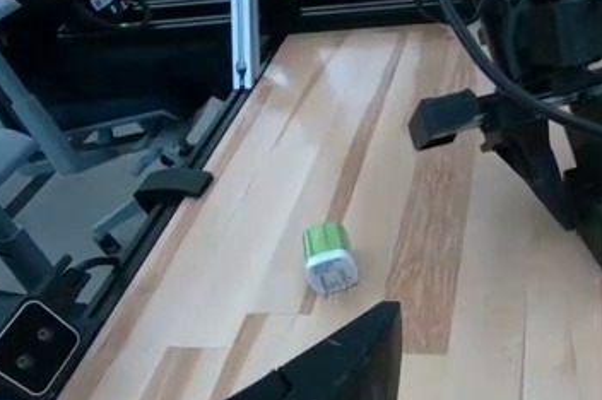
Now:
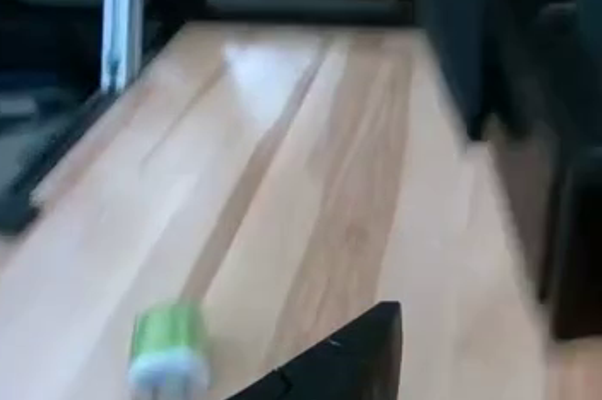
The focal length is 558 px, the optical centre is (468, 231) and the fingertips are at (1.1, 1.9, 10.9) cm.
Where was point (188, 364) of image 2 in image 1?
[343, 262]
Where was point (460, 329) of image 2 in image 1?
[533, 234]
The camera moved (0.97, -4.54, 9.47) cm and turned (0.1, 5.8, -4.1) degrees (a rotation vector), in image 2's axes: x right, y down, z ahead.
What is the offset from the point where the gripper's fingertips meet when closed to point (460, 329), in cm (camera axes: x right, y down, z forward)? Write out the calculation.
In image 1: (533, 234)
Lens distortion: small
With the camera's turn undone = (533, 234) rotated by (-0.1, -5.8, 4.1) degrees = (476, 238)
Disparity in y = 238 - 329 = -91 px
Pixels from centre = 238 - 231 = 7 px
Depth = (focal length * move down - pixels from centre * move ahead) / disparity = (558 * (-4.54) - 7 * 9.47) / (-91) = (-2533.32 - 66.29) / (-91) = -2599.61 / (-91) = 28.6 cm
Right of the camera = (x - centre x) * depth / focal length = (460 - 468) * 28.6 / 558 = -0.4 cm
Down from the camera = (y - centre y) * depth / focal length = (329 - 231) * 28.6 / 558 = 5.0 cm
From the fingertips = (right, down, depth) - fingertips = (-0.4, 5.0, 28.6) - (1.1, 1.9, 10.9) = (-1.5, 3.1, 17.7) cm
Between the fingers? no
